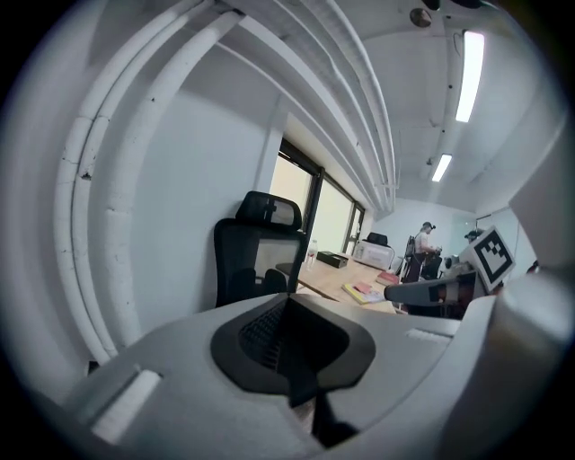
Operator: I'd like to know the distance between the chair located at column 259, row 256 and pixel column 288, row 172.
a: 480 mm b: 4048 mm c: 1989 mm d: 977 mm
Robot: d
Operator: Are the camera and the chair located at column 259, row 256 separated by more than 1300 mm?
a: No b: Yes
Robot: a
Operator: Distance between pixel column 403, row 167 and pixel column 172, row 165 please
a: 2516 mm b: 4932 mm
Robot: b
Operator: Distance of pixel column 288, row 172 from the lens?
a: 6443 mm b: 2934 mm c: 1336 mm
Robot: c
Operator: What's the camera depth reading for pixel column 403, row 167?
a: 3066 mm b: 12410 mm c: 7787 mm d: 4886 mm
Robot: a
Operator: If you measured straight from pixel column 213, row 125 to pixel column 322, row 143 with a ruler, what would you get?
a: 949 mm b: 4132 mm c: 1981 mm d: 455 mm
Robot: a
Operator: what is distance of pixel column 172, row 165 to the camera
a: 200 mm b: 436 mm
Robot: b
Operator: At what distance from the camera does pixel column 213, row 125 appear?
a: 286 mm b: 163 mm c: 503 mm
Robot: c
